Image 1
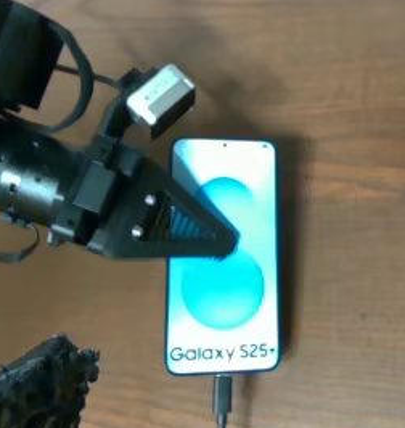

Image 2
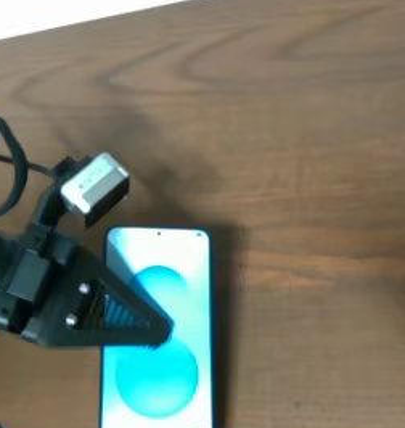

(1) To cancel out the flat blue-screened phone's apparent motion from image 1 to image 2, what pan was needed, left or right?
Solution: left
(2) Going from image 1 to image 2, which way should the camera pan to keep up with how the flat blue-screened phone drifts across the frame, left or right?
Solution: left
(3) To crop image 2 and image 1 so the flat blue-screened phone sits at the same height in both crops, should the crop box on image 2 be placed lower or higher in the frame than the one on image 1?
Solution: lower
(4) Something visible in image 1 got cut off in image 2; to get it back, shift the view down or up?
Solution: down
